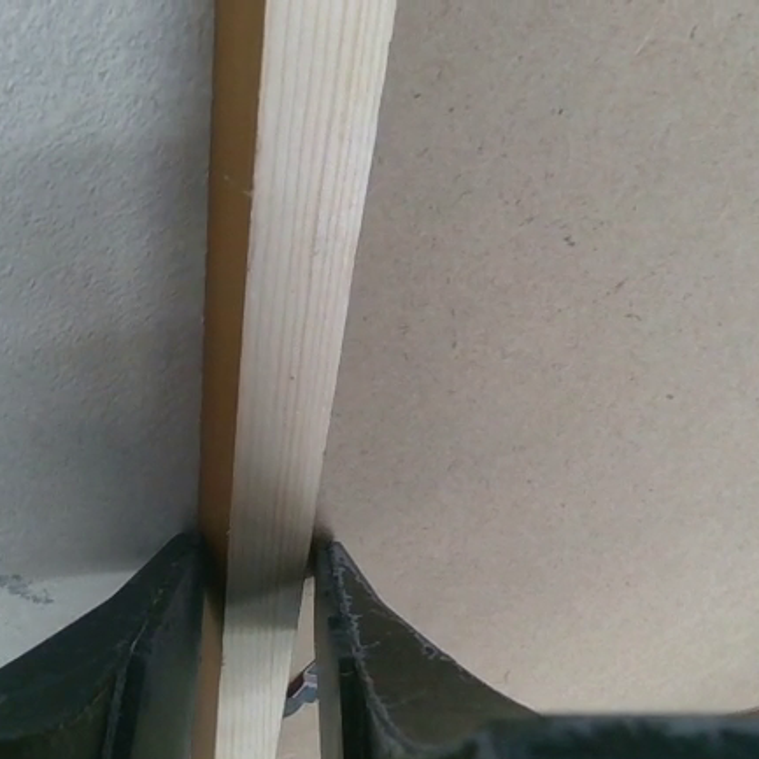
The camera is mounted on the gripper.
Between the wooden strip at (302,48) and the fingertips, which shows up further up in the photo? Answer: the wooden strip at (302,48)
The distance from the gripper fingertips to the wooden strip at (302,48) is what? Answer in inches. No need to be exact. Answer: 4
